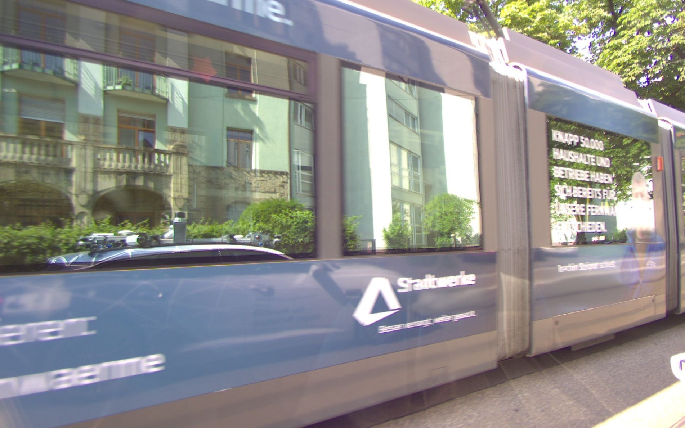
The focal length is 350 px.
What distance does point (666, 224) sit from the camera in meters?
4.95

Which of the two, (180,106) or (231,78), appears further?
(180,106)

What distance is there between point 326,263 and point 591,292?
3.00m

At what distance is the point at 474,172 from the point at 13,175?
10.0 ft

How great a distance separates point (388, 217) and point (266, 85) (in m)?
1.28

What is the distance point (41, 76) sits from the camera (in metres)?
1.58

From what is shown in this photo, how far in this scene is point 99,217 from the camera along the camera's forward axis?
1711 millimetres

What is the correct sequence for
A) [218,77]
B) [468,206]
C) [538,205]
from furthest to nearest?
[538,205], [468,206], [218,77]

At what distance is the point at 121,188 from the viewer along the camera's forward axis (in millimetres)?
1914

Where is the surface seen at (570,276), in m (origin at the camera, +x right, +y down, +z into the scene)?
(2.34, 0.62, 3.62)

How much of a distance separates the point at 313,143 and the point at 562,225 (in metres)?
3.17

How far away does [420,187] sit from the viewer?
115 inches

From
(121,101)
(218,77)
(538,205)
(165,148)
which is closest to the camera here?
(218,77)

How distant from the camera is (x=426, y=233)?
2.99 m

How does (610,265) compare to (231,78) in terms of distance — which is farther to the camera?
(610,265)

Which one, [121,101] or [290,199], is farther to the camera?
[290,199]

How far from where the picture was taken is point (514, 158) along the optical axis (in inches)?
130

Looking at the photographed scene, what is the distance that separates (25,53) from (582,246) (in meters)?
4.60

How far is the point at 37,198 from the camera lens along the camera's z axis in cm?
153

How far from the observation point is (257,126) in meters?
4.34

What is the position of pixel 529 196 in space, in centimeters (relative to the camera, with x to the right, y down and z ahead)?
(180, -17, 340)

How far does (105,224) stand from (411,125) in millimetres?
2194

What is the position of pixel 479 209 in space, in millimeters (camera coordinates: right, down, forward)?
(1231, -37, 3183)
